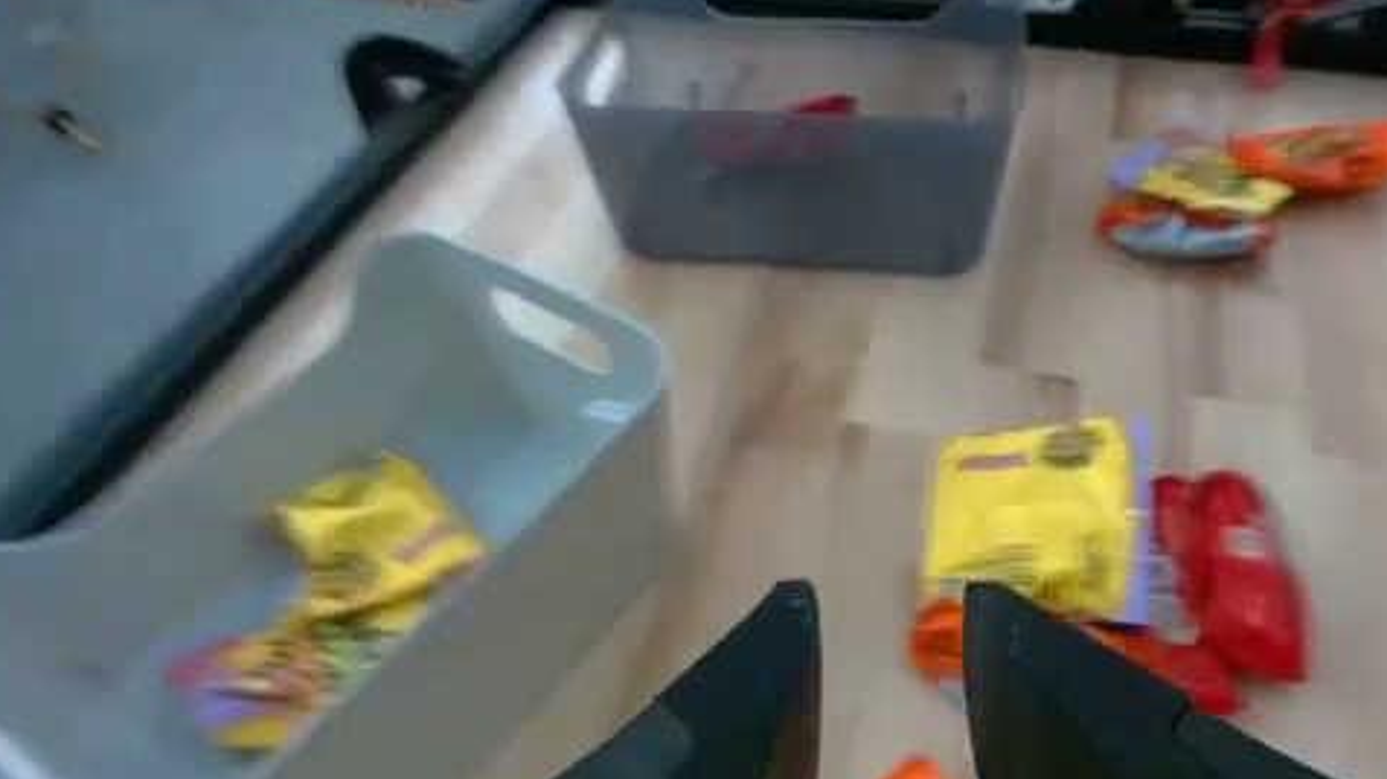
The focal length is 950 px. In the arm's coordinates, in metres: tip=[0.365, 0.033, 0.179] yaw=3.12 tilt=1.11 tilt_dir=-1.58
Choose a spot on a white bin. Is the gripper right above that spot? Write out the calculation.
White bin: pixel (33, 632)
Going straight down, the gripper lands: below the picture
Offset right in the picture ≈ -0.250 m
Offset up in the picture ≈ 0.094 m
Picture right, in the arm's axes = (cos(yaw), sin(yaw)) = (cos(3.12), sin(3.12)) = (-1.000, 0.022)
Picture up, in the arm's axes = (-sin(yaw), cos(yaw)) = (-0.022, -1.000)
Move = offset right × picture right + offset up × picture up = -0.250 × (-1.000, 0.022) + 0.094 × (-0.022, -1.000) = (0.248, -0.100) m
New position = tip + move = (0.365, 0.033) + (0.248, -0.100) = (0.613, -0.067) m
Length of the move = √(0.248² + (-0.100)²) = 0.267 m
Lined up (within 0.02 m)? 0.267 ≥ 0.02, so no
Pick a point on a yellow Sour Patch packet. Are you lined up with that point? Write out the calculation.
Yellow Sour Patch packet: pixel (1036, 510)
Going straight down, the gripper lands: below the picture
Offset right in the picture ≈ 0.062 m
Offset up in the picture ≈ 0.143 m
Picture right, in the arm's axes = (cos(yaw), sin(yaw)) = (cos(3.12), sin(3.12)) = (-1.000, 0.022)
Picture up, in the arm's axes = (-sin(yaw), cos(yaw)) = (-0.022, -1.000)
Move = offset right × picture right + offset up × picture up = 0.062 × (-1.000, 0.022) + 0.143 × (-0.022, -1.000) = (-0.065, -0.142) m
New position = tip + move = (0.365, 0.033) + (-0.065, -0.142) = (0.300, -0.109) m
Length of the move = √((-0.065)² + (-0.142)²) = 0.156 m
Lined up (within 0.02 m)? 0.156 ≥ 0.02, so no
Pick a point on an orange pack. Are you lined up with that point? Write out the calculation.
Orange pack: pixel (1333, 158)
Going straight down, the gripper lands: below the picture
Offset right in the picture ≈ 0.238 m
Offset up in the picture ≈ 0.354 m
Picture right, in the arm's axes = (cos(yaw), sin(yaw)) = (cos(3.12), sin(3.12)) = (-1.000, 0.022)
Picture up, in the arm's axes = (-sin(yaw), cos(yaw)) = (-0.022, -1.000)
Move = offset right × picture right + offset up × picture up = 0.238 × (-1.000, 0.022) + 0.354 × (-0.022, -1.000) = (-0.246, -0.349) m
New position = tip + move = (0.365, 0.033) + (-0.246, -0.349) = (0.119, -0.316) m
Length of the move = √((-0.246)² + (-0.349)²) = 0.427 m
Lined up (within 0.02 m)? 0.427 ≥ 0.02, so no
